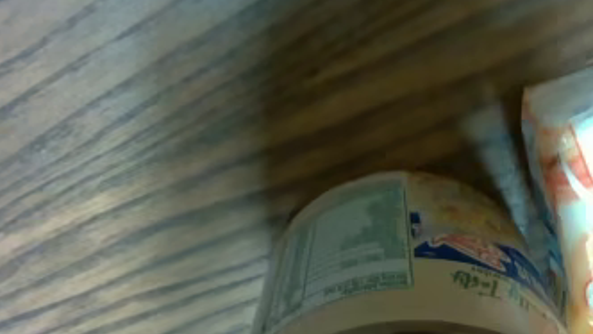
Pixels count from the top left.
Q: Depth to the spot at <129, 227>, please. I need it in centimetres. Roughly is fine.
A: 15 cm
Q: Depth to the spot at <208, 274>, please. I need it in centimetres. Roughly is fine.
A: 16 cm
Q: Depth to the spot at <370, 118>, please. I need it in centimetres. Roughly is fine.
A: 13 cm
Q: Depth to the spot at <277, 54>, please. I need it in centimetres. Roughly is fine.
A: 13 cm
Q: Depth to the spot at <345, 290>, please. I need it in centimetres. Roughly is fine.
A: 10 cm
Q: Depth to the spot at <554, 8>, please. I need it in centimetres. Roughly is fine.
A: 12 cm
